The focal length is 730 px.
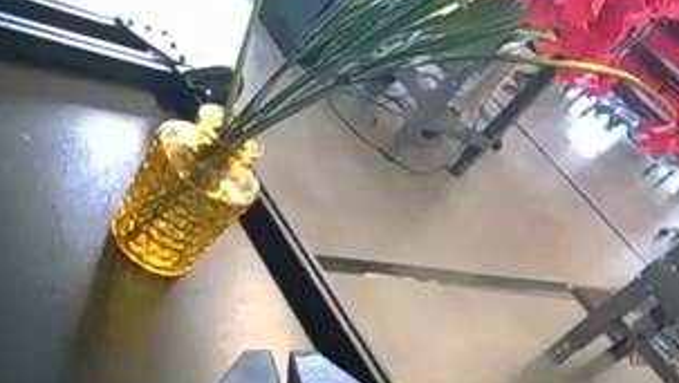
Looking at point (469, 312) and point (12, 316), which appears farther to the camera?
point (469, 312)

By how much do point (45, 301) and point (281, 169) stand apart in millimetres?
2302

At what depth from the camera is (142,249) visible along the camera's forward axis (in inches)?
17.39

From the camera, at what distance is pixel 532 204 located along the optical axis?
4234 millimetres

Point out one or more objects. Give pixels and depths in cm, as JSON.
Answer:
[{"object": "yellow vase", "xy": [182, 200], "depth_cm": 42.8}]

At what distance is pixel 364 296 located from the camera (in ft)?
7.717

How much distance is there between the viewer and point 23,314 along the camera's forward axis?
1.167 ft

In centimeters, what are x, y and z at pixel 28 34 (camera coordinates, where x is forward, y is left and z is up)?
(53.7, 23.7, 12.0)

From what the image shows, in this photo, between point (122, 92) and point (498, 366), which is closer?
point (122, 92)

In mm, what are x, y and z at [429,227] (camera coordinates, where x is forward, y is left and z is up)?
(3121, -359, -156)

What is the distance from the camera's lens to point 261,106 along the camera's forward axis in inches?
16.70

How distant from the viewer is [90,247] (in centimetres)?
43.0

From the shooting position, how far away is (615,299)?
9.437 feet

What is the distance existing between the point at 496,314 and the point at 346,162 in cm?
85.3

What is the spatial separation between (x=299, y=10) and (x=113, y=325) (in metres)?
3.275

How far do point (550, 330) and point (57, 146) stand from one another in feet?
9.406

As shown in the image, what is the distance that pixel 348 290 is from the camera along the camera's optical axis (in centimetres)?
230.6

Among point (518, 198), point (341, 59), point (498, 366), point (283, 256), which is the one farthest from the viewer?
point (518, 198)
